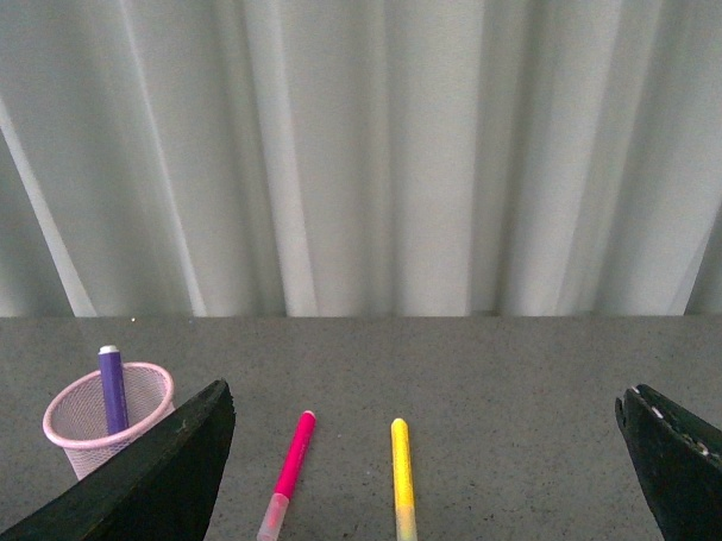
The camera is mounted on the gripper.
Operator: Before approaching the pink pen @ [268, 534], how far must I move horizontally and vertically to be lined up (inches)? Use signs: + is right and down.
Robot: -3.7, 10.7
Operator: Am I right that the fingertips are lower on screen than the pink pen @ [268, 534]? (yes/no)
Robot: no
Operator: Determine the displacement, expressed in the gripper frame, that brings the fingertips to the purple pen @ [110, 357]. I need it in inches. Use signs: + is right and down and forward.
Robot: -8.9, 6.5, 8.7
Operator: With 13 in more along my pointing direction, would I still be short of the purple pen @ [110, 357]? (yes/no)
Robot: no
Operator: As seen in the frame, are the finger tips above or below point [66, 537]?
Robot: above
